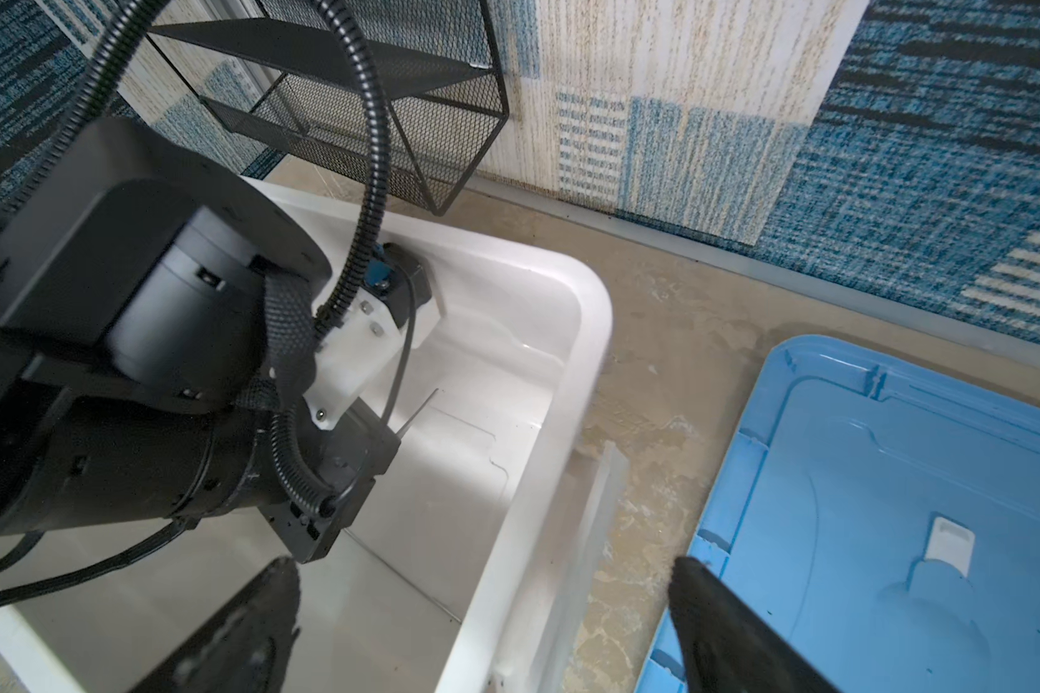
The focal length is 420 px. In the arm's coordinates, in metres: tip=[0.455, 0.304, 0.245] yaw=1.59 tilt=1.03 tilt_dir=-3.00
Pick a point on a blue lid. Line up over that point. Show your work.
Blue lid: pixel (896, 519)
Where the gripper would land: (512, 599)
Offset right in the image ≈ 0.219 m
Offset up in the image ≈ 0.044 m
Image right, in the arm's axes = (cos(yaw), sin(yaw)) = (cos(1.59), sin(1.59)) = (-0.019, 1.000)
Image up, in the arm's axes = (-sin(yaw), cos(yaw)) = (-1.000, -0.019)
Move = offset right × image right + offset up × image up = 0.219 × (-0.019, 1.000) + 0.044 × (-1.000, -0.019) = (-0.048, 0.218) m
Goal = tip + move = (0.455, 0.304) + (-0.048, 0.218) = (0.407, 0.522) m
Distance to move = √((-0.048)² + 0.218²) = 0.223 m
Already lined up (within 0.02 m)? 0.223 ≥ 0.02, so no
